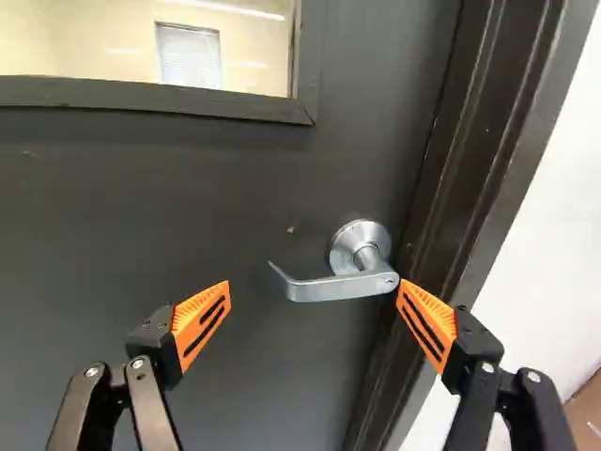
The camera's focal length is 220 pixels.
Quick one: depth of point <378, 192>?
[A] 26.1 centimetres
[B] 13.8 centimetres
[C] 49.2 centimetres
[A] 26.1 centimetres
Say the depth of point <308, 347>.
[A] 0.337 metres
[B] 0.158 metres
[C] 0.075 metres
[A] 0.337 metres
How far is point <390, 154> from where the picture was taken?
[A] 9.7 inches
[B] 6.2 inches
[A] 9.7 inches
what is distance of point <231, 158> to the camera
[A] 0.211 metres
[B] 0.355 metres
[A] 0.211 metres
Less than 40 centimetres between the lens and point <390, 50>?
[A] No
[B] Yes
[B] Yes
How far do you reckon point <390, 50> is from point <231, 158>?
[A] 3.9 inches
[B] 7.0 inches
[B] 7.0 inches
